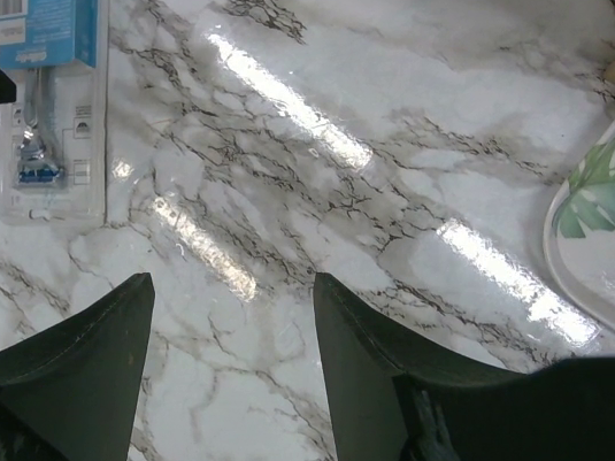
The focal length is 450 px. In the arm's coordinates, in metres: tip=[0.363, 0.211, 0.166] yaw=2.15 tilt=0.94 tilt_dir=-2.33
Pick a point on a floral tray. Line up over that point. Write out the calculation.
Floral tray: at (586, 235)
Going straight down, the gripper lands at: (312, 260)
Offset right in the picture ≈ 0.150 m
Offset up in the picture ≈ 0.013 m
Picture right, in the arm's axes = (cos(yaw), sin(yaw)) = (cos(2.15), sin(2.15)) = (-0.547, 0.837)
Picture up, in the arm's axes = (-sin(yaw), cos(yaw)) = (-0.837, -0.547)
Move = offset right * picture right + offset up * picture up = 0.150 * (-0.547, 0.837) + 0.013 * (-0.837, -0.547) = (-0.093, 0.118) m
Goal = tip + move = (0.363, 0.211) + (-0.093, 0.118) = (0.270, 0.329) m
Length of the move = sqrt((-0.093)^2 + 0.118^2) = 0.150 m
Lined up before the move (within 0.02 m)? 0.150 >= 0.02, so no
